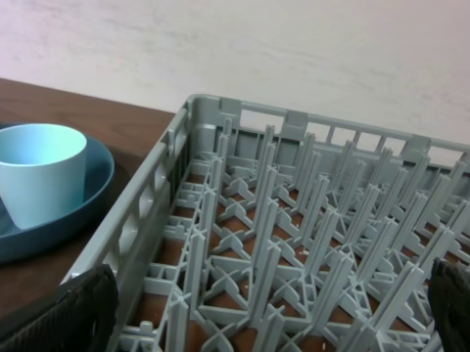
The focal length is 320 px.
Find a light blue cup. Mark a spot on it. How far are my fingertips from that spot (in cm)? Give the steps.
Where the fingertips would meet: pixel (264, 291), depth: about 9.5 cm
Light blue cup: pixel (31, 153), depth: about 29.2 cm
Forward = object depth - fingertip depth = 29.2 - 9.5 = 19.7 cm
Right of the fingertips: about -21.6 cm
Down from the fingertips: about -5.5 cm
Total distance = sqrt(forward^2 + right^2 + down^2) = sqrt(19.7^2 + (-21.6)^2 + (-5.5)^2) = 29.7 cm
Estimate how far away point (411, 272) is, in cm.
22.9
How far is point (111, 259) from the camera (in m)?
0.20
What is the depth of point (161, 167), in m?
0.30
